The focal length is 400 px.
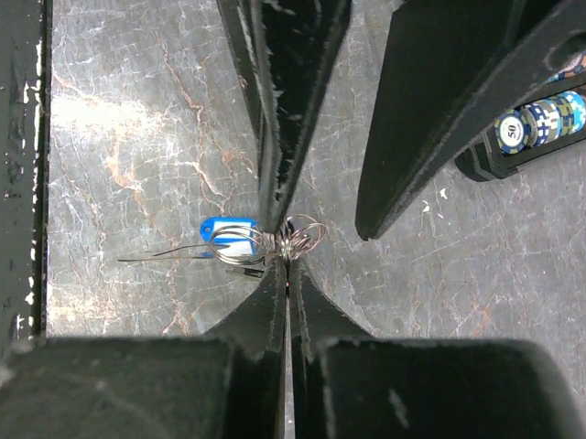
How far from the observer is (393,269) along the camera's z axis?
37.7 centimetres

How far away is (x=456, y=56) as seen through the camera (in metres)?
0.092

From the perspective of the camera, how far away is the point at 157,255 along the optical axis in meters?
0.318

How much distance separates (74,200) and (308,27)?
28.6 centimetres

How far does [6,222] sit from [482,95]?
1.064 ft

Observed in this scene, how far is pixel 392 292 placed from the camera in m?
0.377

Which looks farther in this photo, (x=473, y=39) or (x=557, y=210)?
(x=557, y=210)

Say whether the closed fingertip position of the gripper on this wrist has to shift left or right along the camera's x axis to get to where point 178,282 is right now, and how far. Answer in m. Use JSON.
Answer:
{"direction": "left", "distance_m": 0.092}

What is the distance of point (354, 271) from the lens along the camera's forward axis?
1.202ft

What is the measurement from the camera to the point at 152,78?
0.318 m

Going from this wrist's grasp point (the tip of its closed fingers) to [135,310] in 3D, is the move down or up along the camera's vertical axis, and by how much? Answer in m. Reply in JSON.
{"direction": "down", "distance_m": 0.055}

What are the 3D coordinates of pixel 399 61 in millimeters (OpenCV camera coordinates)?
(32, -48, 119)

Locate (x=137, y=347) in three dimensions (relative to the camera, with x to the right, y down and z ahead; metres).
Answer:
(-0.013, 0.011, 0.033)

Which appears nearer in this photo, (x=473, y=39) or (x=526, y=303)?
(x=473, y=39)

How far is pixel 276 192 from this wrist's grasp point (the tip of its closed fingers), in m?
0.045

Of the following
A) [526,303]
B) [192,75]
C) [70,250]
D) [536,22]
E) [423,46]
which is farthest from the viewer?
[526,303]

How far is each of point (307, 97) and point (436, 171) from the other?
0.046 metres

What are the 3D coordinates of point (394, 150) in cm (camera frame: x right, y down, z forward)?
(3.0, -2.1, 11.9)

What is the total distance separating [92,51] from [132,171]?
9.7 cm

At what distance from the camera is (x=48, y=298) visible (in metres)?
0.296

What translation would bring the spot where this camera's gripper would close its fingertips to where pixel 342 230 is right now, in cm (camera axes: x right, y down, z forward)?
(4.7, -0.7, 21.4)

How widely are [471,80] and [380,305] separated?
0.311m

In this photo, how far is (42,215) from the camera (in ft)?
0.969

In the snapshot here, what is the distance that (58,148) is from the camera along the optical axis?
299 millimetres

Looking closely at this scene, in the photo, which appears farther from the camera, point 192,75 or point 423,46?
point 192,75

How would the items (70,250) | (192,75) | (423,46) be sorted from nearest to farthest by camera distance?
(423,46) < (70,250) < (192,75)

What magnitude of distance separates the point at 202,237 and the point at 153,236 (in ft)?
0.128
